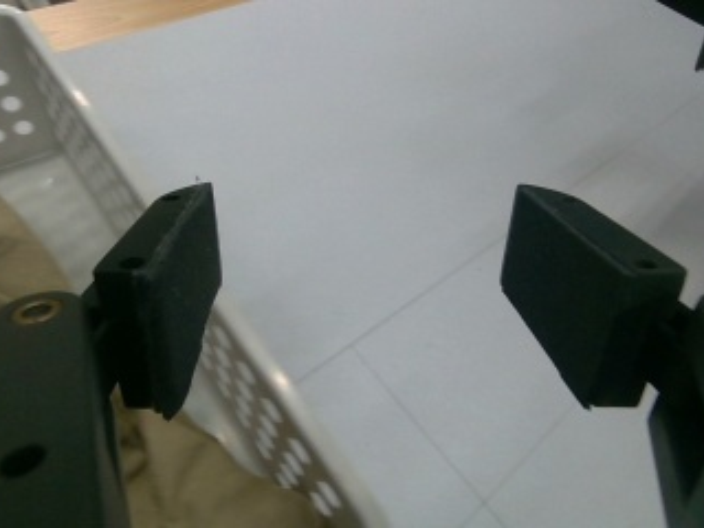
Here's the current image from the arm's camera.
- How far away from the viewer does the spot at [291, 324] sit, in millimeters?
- About 243 mm from the camera.
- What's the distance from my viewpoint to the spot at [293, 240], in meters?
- 0.274 m or so.
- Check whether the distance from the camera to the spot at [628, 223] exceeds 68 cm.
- no
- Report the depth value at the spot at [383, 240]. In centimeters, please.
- Estimated at 28.6 cm.
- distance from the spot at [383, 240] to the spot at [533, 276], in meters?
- roughly 0.184 m
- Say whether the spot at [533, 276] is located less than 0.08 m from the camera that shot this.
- no
